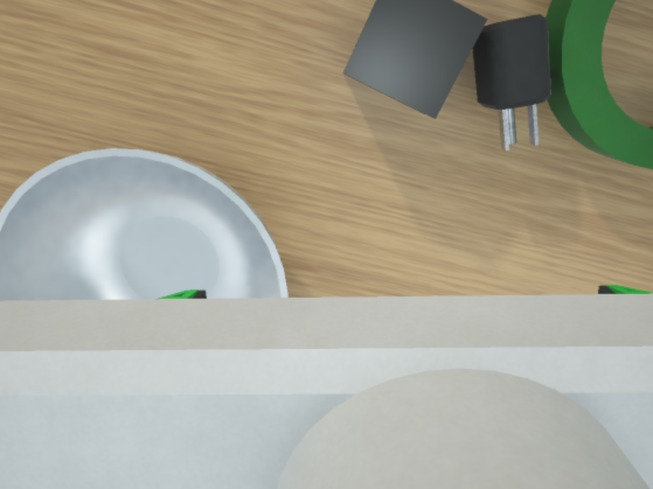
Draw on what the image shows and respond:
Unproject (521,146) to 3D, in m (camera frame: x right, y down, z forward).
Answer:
(0.095, -0.048, 0.237)

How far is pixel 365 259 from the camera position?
0.848 feet

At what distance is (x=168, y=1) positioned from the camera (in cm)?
22.1

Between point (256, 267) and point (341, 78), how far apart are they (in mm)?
100

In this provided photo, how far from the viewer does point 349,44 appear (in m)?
0.224

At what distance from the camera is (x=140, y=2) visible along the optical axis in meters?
0.221

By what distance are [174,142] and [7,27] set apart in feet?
0.286

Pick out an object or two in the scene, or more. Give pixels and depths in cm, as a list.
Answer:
- bowl [130, 233]: 25.3 cm
- block [414, 43]: 18.6 cm
- charger [513, 71]: 19.1 cm

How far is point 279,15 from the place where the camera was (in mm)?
221

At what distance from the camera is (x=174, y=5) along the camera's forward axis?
22.1cm

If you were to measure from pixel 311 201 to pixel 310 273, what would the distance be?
0.129 feet

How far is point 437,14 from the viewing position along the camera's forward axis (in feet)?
0.598

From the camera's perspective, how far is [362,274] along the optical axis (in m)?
0.261

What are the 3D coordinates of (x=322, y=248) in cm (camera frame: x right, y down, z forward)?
(-0.2, 0.2, 25.7)

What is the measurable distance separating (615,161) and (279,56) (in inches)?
6.68
